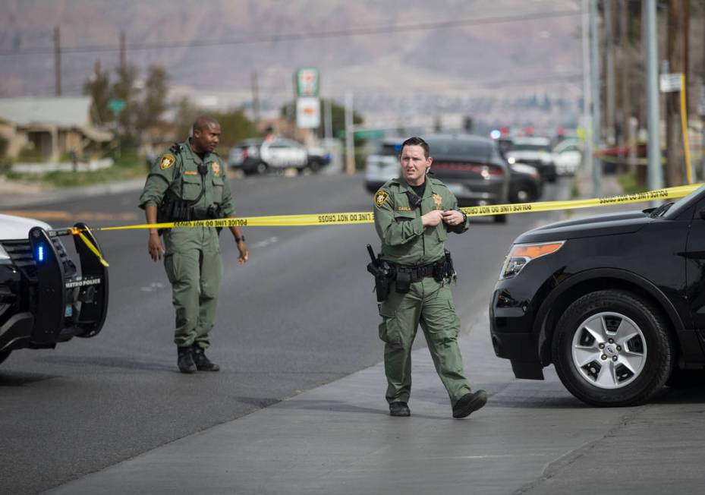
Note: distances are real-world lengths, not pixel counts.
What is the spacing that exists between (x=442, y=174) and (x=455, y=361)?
16066 mm

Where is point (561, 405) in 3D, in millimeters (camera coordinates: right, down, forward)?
(1340, 1012, 8680)

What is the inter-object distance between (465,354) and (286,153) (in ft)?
172

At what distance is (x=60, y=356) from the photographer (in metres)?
11.5

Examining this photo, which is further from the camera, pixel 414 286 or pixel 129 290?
pixel 129 290

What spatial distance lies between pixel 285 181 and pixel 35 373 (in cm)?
3656

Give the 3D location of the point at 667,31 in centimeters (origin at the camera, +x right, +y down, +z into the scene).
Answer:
(589, -404, 2536)

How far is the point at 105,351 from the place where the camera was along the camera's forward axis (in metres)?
11.7

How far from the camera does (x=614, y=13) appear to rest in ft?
234

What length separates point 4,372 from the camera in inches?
416

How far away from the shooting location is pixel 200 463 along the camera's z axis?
7141 millimetres

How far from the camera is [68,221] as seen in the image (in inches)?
1102

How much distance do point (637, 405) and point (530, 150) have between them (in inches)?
1512

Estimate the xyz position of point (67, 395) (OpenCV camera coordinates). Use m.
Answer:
(-1.98, 1.03, 9.45)

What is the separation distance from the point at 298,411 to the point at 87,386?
194 cm

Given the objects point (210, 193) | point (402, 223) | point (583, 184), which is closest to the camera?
point (402, 223)

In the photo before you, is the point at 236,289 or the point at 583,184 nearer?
the point at 236,289

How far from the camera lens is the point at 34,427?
8266 millimetres

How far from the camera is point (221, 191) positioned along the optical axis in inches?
410

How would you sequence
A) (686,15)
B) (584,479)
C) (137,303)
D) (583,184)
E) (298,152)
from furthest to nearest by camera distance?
(298,152) > (583,184) > (686,15) > (137,303) > (584,479)

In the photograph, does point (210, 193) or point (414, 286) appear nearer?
point (414, 286)

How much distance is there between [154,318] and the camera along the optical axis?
45.4ft

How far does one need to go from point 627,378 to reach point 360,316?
19.2 feet
